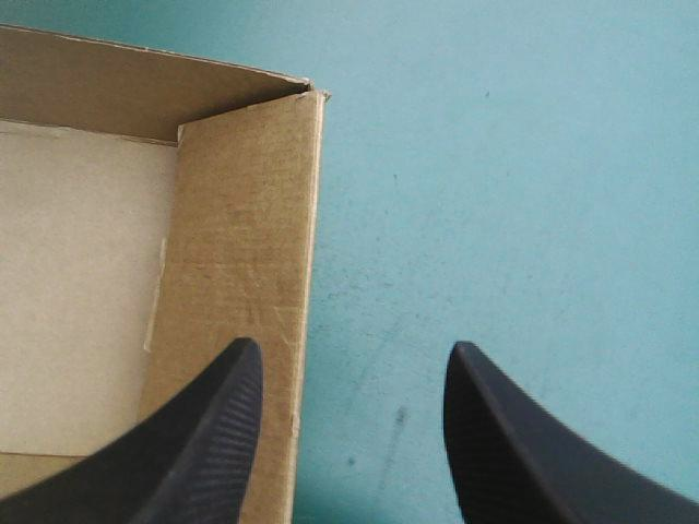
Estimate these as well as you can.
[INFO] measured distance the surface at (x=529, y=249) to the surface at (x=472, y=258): 4.0 cm
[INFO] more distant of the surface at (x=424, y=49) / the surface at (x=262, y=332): the surface at (x=424, y=49)
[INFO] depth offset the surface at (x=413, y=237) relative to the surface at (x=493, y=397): 24.9 cm
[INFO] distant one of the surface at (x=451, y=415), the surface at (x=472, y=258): the surface at (x=472, y=258)
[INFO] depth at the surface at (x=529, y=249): 35.4 cm
